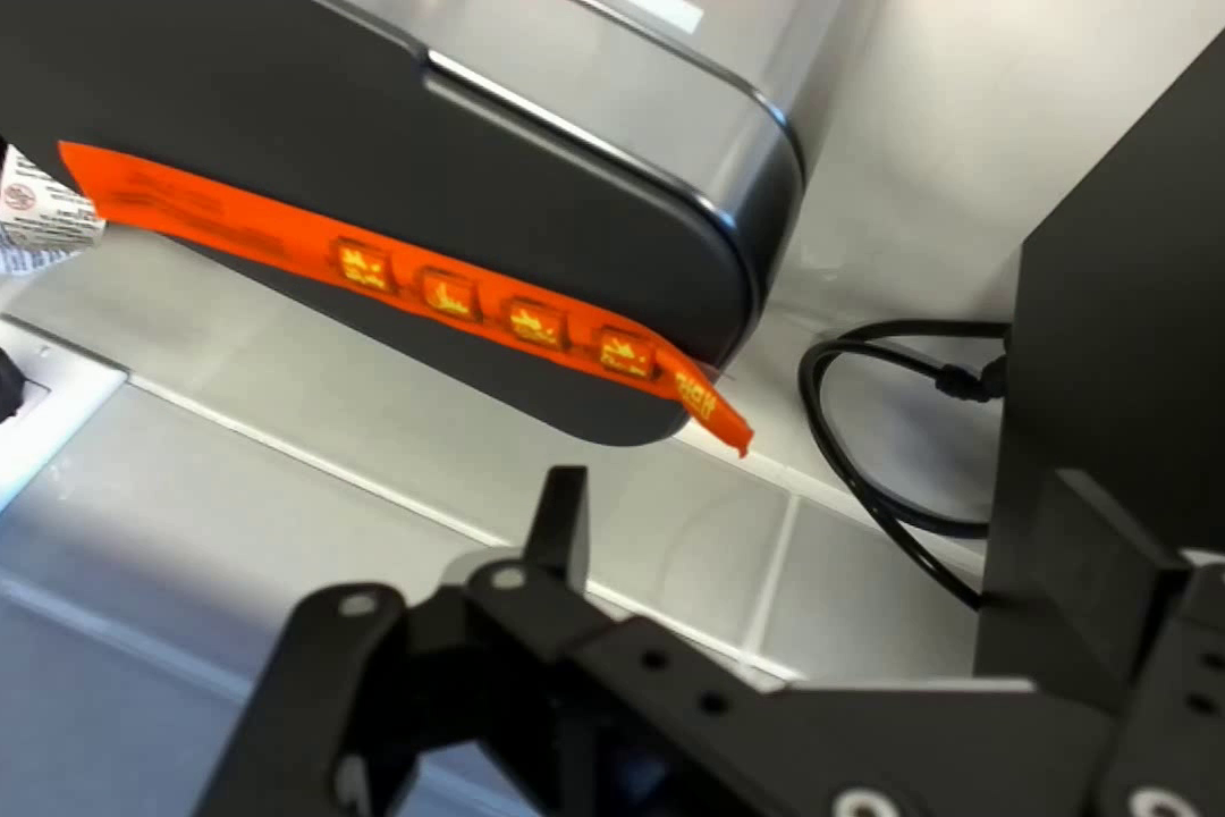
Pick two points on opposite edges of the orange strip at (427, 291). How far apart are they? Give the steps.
Physical span ≈ 20.8 cm
Edges: (61, 156), (729, 403)
Span in the image = √((729 - 61)² + (403 - 156)²) = 712 px
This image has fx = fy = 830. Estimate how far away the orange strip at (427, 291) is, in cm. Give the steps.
Depth = focal length · physical span / span in the image = 830 · 20.8 / 712 = 24.2 cm
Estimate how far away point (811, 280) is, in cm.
48.9
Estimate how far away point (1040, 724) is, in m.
0.090
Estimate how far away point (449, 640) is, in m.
0.111
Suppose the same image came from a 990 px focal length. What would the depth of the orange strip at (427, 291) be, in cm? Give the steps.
Depth = focal length · physical span / span in the image = 990 · 20.8 / 712 = 28.9 cm
